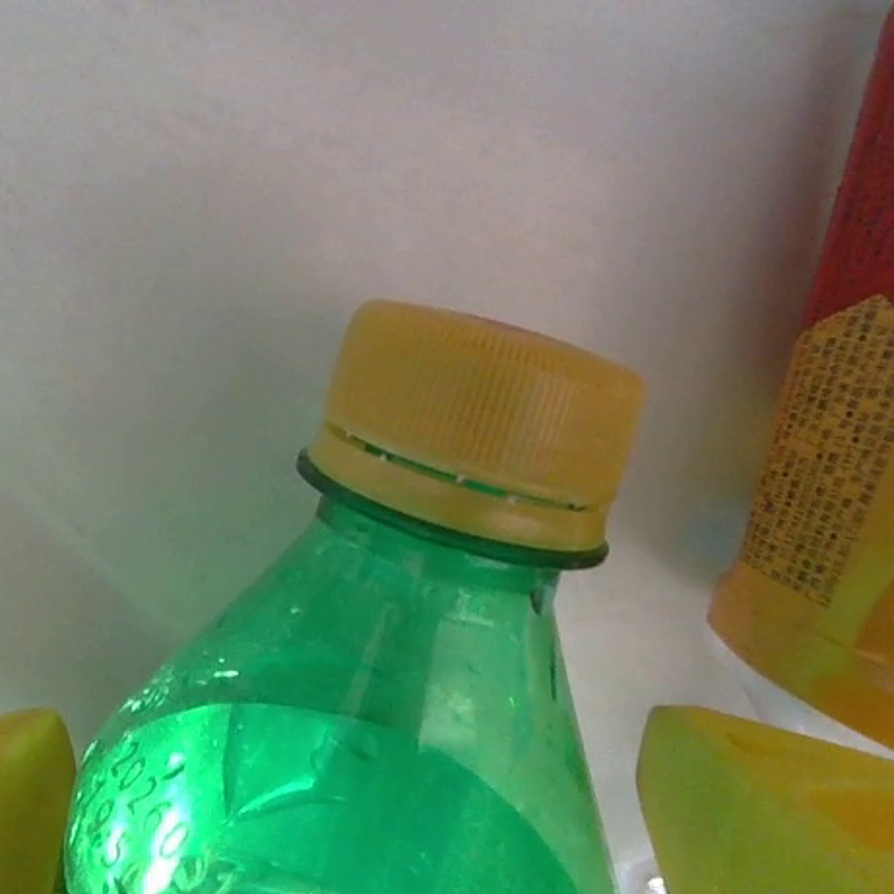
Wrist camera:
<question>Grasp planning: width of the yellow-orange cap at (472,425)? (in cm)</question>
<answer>1.8 cm</answer>
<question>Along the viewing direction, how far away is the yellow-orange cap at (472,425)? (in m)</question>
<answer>0.063 m</answer>
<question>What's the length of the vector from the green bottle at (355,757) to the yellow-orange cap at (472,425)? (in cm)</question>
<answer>3.0 cm</answer>
